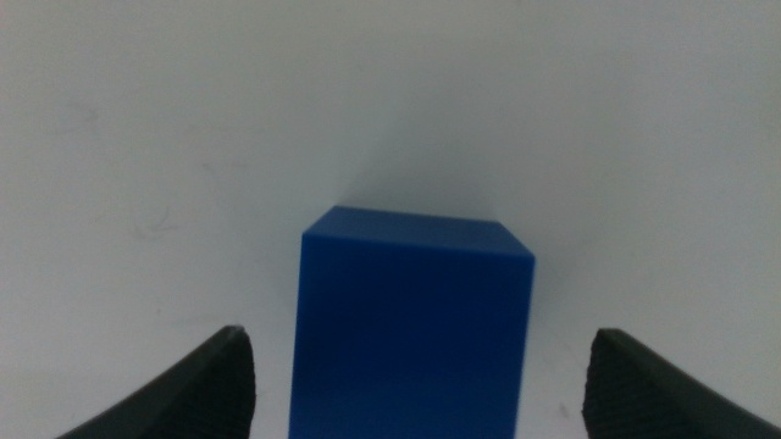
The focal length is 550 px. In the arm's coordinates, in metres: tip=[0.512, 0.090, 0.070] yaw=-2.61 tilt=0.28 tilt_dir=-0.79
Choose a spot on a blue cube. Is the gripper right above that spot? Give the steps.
Blue cube: pixel (413, 320)
Going straight down, the gripper lands at: (422, 337)
Gap right in the picture: about -0.003 m
Gap up in the picture: about 0.004 m
Picture right, in the arm's axes = (cos(yaw), sin(yaw)) = (cos(-2.61), sin(-2.61)) = (-0.862, -0.507)
Picture up, in the arm's axes = (-sin(yaw), cos(yaw)) = (0.507, -0.862)
Move = gap right * picture right + gap up * picture up = -0.003 * (-0.862, -0.507) + 0.004 * (0.507, -0.862) = (0.005, -0.002) m
Target = tip + move = (0.512, 0.090) + (0.005, -0.002) = (0.517, 0.088) m
Length of the move = sqrt(0.005^2 + (-0.002)^2) = 0.005 m
Lined up (within 0.02 m)? 0.005 < 0.02, so yes
